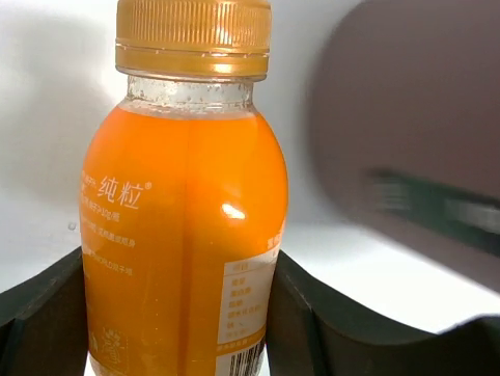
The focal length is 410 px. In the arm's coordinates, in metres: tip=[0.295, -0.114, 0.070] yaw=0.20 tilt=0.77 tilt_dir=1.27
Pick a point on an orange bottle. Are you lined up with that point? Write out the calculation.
Orange bottle: pixel (185, 182)
Spot straight below the gripper: (177, 253)
Gap right in the image ≈ -0.019 m
Gap up in the image ≈ 0.034 m
Image right, in the arm's axes = (cos(yaw), sin(yaw)) = (cos(0.20), sin(0.20)) = (0.980, 0.199)
Image up, in the arm's axes = (-sin(yaw), cos(yaw)) = (-0.199, 0.980)
Move = gap right * image right + gap up * image up = -0.019 * (0.980, 0.199) + 0.034 * (-0.199, 0.980) = (-0.025, 0.030) m
New position = tip + move = (0.295, -0.114) + (-0.025, 0.030) = (0.270, -0.084) m
Length of the move = sqrt((-0.025)^2 + 0.030^2) = 0.039 m
Lined up (within 0.02 m)? 0.039 >= 0.02, so no
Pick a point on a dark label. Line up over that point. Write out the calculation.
Dark label: pixel (487, 223)
Spot straight below the gripper: (177, 253)
Gap right in the image ≈ 0.107 m
Gap up in the image ≈ 0.009 m
Image right, in the arm's axes = (cos(yaw), sin(yaw)) = (cos(0.20), sin(0.20)) = (0.980, 0.199)
Image up, in the arm's axes = (-sin(yaw), cos(yaw)) = (-0.199, 0.980)
Move = gap right * image right + gap up * image up = 0.107 * (0.980, 0.199) + 0.009 * (-0.199, 0.980) = (0.103, 0.030) m
New position = tip + move = (0.295, -0.114) + (0.103, 0.030) = (0.398, -0.084) m
Length of the move = sqrt(0.103^2 + 0.030^2) = 0.107 m
Lined up before the move (within 0.02 m)? 0.107 >= 0.02, so no
